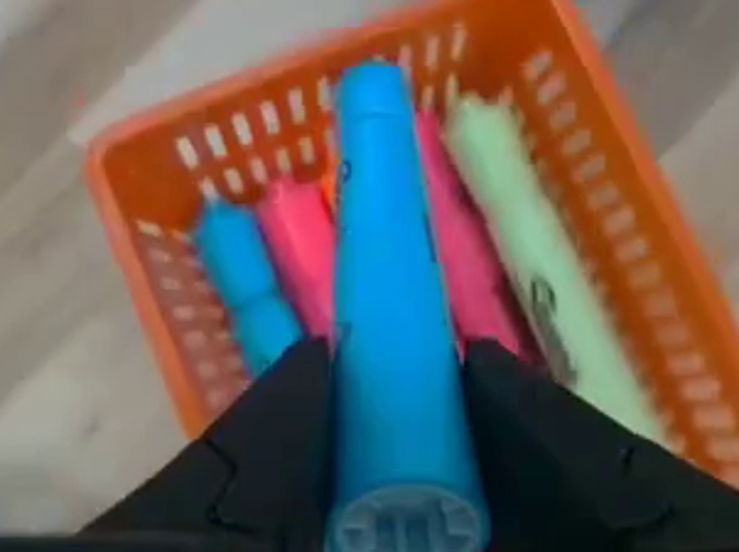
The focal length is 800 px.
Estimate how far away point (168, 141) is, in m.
0.184
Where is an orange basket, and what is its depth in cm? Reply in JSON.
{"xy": [494, 40], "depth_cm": 19.5}
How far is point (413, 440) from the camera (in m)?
0.086
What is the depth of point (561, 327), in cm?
18.3
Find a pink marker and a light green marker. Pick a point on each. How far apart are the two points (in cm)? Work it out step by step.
Pink marker: pixel (290, 209), depth ≈ 20.2 cm
Light green marker: pixel (563, 310), depth ≈ 18.3 cm
Difference in the image plane ≈ 6.8 cm
Depth difference = 20.2 - 18.3 = 1.9 cm
Total distance = sqrt(difference in the image plane^2 + depth difference^2) = sqrt(6.8^2 + 1.9^2) = 7.1 cm
